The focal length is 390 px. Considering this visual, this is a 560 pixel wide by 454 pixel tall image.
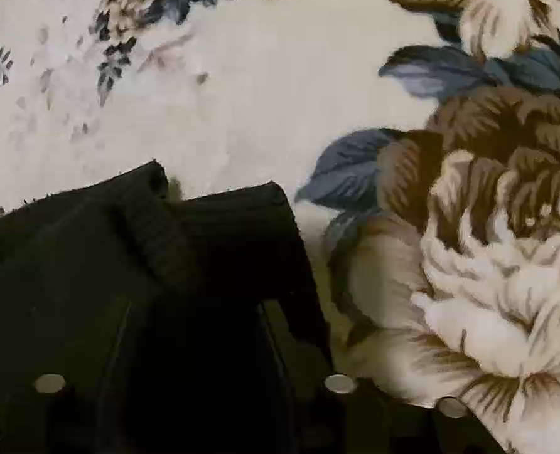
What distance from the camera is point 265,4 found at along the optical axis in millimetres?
247

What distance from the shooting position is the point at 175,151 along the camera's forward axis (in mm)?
260

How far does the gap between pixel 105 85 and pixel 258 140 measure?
162 mm

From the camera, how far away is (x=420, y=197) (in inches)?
7.87

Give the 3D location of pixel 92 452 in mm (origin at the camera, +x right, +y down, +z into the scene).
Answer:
(-35, 46, 62)

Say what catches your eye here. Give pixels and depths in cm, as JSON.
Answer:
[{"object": "floral blanket", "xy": [259, 68], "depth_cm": 24.3}]

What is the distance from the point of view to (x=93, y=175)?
28.7cm

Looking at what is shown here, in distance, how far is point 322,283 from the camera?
0.708 feet

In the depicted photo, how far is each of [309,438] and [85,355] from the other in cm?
5.8

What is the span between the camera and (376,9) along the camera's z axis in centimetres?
21.8

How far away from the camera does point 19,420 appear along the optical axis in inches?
2.30

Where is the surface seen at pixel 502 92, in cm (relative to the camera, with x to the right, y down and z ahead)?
(13.1, -7.2, 18.6)

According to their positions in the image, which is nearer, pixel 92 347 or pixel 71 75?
pixel 92 347

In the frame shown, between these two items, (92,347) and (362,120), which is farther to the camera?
(362,120)

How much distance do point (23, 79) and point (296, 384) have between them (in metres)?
0.447

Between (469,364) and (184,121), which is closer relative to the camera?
(469,364)

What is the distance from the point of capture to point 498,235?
18.1cm

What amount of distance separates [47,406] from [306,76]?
222 mm
